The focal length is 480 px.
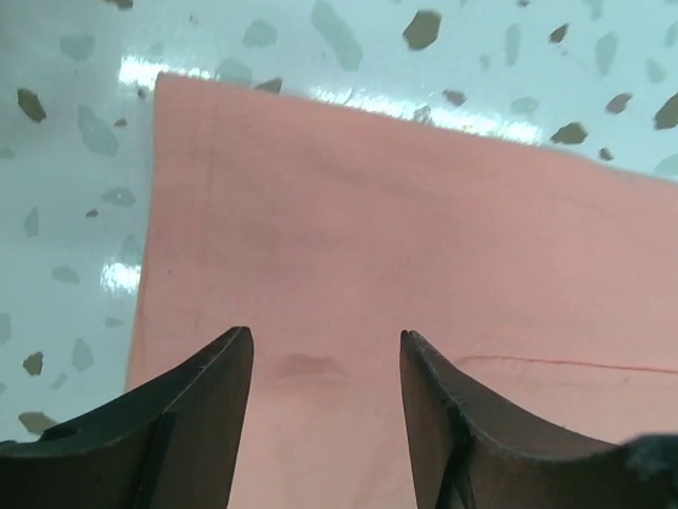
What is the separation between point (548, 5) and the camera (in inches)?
8.54

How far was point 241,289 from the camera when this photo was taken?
0.227m

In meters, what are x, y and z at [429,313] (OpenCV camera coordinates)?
(0.047, 0.031, 0.246)

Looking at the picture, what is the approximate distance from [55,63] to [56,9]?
0.021 meters

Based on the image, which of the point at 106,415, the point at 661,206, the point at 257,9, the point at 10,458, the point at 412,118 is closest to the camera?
the point at 10,458

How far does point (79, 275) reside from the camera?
21.7 cm

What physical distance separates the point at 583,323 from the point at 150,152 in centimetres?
24.0

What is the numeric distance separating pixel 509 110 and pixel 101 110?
18.4 centimetres

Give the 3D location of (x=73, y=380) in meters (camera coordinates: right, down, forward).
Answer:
(-0.128, 0.061, 0.229)

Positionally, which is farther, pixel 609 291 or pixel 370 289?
pixel 609 291

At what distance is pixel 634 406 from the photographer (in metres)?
0.280

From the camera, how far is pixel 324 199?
0.732ft

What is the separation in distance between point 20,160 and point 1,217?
2.6 centimetres

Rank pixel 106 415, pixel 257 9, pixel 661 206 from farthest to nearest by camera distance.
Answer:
pixel 661 206, pixel 257 9, pixel 106 415

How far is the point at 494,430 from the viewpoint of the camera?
7.4 centimetres

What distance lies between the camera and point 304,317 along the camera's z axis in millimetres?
236

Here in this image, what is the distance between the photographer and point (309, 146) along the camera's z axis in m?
0.216

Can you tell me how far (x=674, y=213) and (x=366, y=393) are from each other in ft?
0.637

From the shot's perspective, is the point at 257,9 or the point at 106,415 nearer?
the point at 106,415

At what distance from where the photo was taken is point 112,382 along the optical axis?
0.759ft

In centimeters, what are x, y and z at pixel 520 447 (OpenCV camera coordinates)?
(2.5, 2.6, 6.3)

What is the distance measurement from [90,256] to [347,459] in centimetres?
17.0
